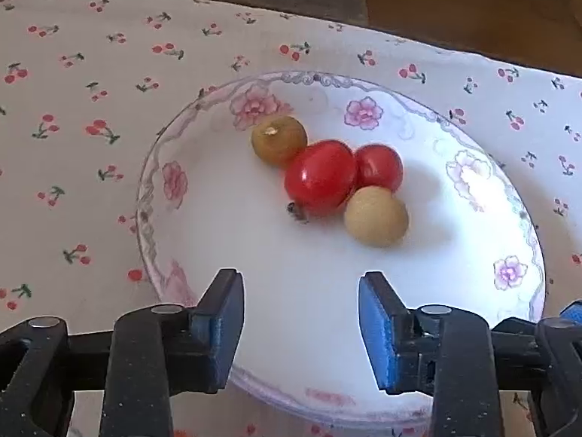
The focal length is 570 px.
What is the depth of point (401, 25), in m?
0.905
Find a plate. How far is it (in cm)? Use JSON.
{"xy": [522, 225], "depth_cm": 26.6}
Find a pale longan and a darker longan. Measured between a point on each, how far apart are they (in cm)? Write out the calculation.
Pale longan: at (376, 215), depth ≈ 25.6 cm
Darker longan: at (278, 139), depth ≈ 27.5 cm
Offset across the image ≈ 5.7 cm
Depth offset = 27.5 − 25.6 = 1.9 cm
Total distance = √(offset across the image² + depth offset²) = √(5.7² + 1.9²) = 6.0 cm
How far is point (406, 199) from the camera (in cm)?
29.0
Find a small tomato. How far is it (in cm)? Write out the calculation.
Location: (378, 166)
Edges: (357, 168), (403, 168)
Size in pixels = 403 − 357 = 46 px
Physical size ≈ 2.3 cm
Distance = focal length × physical size ÷ size in pixels = 570 × 2.3 ÷ 46 = 28.5 cm
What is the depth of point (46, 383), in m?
0.074
